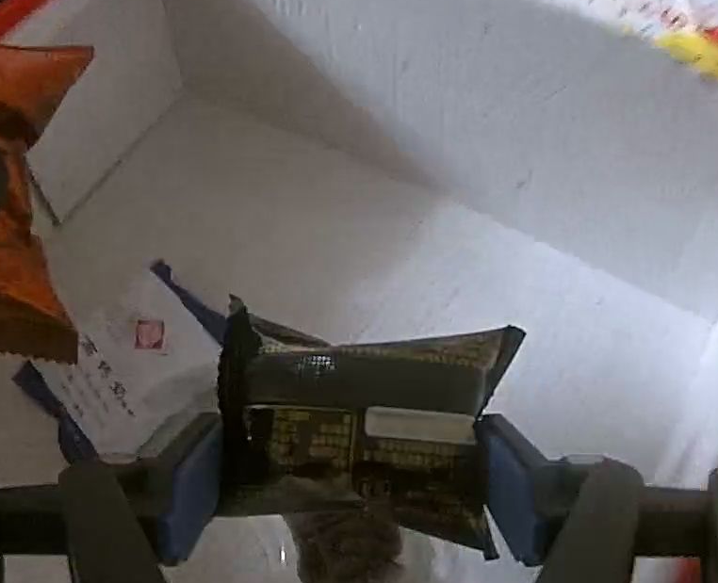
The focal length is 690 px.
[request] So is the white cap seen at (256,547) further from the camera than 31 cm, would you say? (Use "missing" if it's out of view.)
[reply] missing
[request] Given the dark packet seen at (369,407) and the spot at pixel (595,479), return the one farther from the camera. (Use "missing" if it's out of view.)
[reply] dark packet seen at (369,407)
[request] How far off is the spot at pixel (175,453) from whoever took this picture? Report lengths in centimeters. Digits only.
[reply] 10.4
